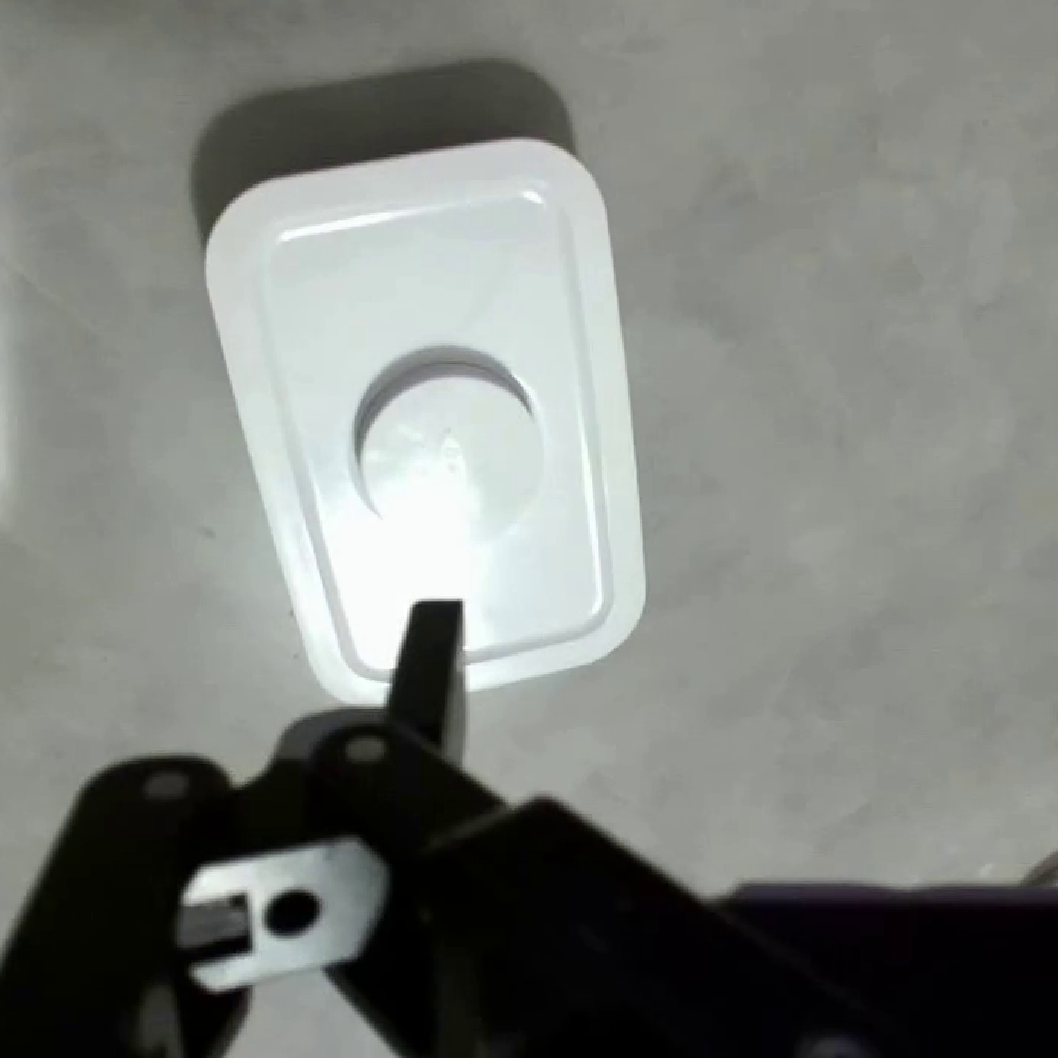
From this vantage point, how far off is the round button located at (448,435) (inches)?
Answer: 11.6 inches
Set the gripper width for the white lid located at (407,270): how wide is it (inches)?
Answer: 4.0 inches
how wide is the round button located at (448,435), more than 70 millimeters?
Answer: No
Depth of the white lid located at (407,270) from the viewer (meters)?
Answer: 0.285 meters
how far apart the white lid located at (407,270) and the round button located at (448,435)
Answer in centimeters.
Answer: 4.4 centimeters
